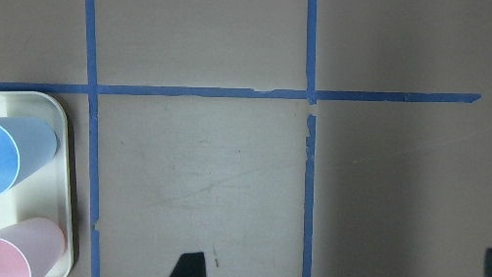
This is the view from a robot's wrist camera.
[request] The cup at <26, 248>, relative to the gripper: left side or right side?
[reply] Left.
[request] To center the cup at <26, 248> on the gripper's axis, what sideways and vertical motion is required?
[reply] Left 28.6 centimetres / down 11.9 centimetres.
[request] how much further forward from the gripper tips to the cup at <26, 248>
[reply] 26.4 centimetres.
